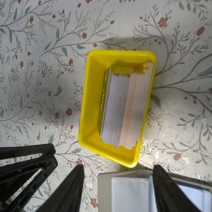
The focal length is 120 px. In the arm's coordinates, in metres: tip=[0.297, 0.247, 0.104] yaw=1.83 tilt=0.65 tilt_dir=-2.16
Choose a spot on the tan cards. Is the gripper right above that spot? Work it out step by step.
Tan cards: at (135, 106)
Spot straight below the gripper: (137, 148)
Gap right in the image ≈ 0.000 m
Gap up in the image ≈ 0.047 m
Image right, in the arm's axes = (cos(yaw), sin(yaw)) = (cos(1.83), sin(1.83)) = (-0.256, 0.967)
Image up, in the arm's axes = (-sin(yaw), cos(yaw)) = (-0.967, -0.256)
Move = gap right × image right + gap up × image up = 0.000 × (-0.256, 0.967) + 0.047 × (-0.967, -0.256) = (-0.045, -0.012) m
Target = tip + move = (0.297, 0.247) + (-0.045, -0.012) = (0.252, 0.235) m
Length of the move = √((-0.045)² + (-0.012)²) = 0.047 m
Lined up (within 0.02 m)? 0.047 ≥ 0.02, so no
